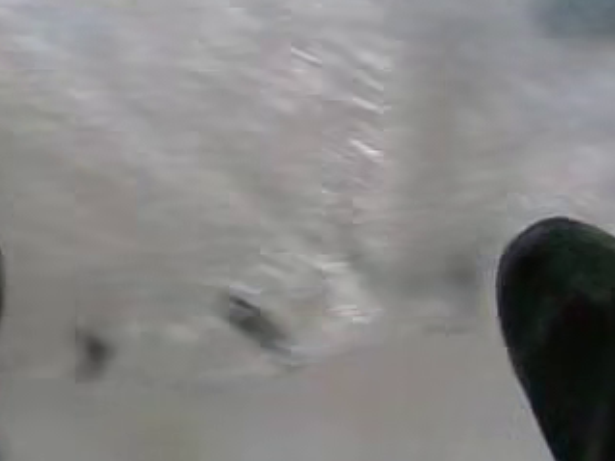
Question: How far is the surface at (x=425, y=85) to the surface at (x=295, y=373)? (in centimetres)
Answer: 21 centimetres.

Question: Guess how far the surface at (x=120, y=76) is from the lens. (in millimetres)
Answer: 321 millimetres.

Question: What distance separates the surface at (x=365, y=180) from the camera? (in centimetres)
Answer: 37 centimetres.

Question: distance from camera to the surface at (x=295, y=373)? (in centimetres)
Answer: 48 centimetres.

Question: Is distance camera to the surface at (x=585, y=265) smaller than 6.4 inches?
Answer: Yes.

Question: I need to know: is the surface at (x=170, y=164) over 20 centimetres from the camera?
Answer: Yes.

